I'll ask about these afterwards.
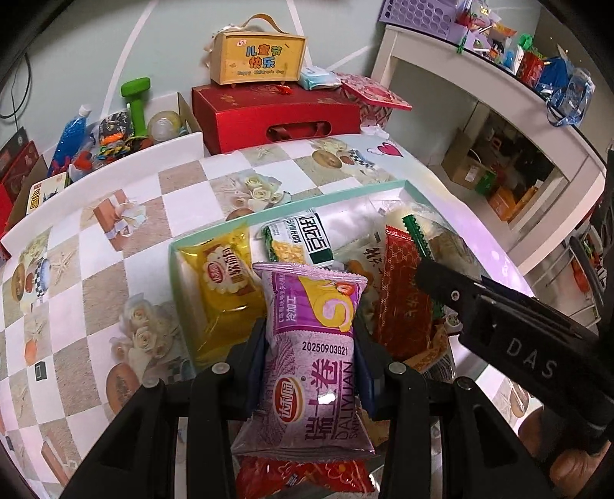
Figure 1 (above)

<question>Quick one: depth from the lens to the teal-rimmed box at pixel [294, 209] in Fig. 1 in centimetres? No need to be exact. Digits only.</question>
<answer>23</answer>
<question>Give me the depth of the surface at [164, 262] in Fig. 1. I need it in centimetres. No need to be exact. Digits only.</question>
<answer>20</answer>
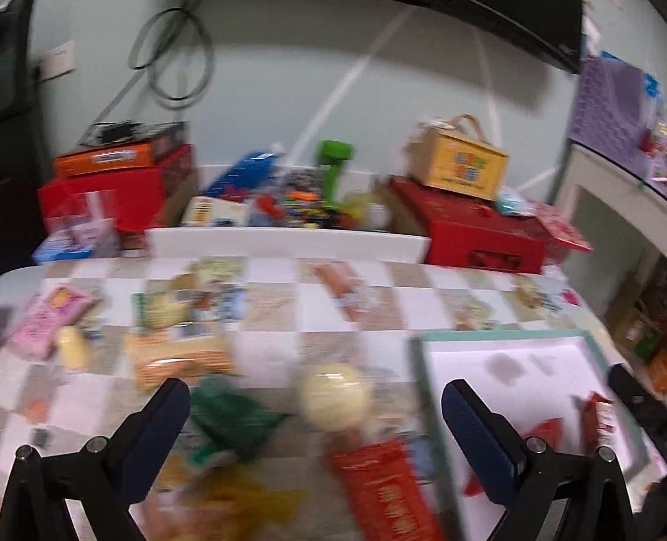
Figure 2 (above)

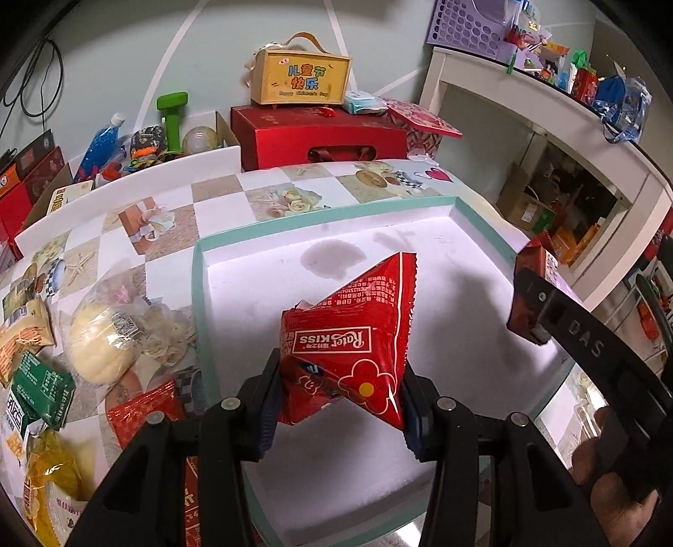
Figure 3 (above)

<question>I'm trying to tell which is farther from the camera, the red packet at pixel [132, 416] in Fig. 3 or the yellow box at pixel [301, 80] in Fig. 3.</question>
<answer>yellow box</answer>
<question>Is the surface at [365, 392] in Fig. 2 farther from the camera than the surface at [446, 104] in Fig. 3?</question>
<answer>no</answer>
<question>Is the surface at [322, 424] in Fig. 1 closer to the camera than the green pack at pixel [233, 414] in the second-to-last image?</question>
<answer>yes</answer>
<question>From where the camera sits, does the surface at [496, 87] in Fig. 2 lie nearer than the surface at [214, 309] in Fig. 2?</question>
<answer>no</answer>
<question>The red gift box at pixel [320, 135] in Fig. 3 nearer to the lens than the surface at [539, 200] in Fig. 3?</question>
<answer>yes</answer>
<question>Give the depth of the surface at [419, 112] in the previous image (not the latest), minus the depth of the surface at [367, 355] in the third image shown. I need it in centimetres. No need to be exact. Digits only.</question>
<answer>52</answer>
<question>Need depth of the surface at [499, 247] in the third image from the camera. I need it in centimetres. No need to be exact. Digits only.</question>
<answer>24</answer>
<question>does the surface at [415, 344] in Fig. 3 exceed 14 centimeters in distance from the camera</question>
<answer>yes</answer>
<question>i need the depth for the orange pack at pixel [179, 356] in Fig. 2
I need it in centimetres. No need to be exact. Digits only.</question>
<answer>21</answer>
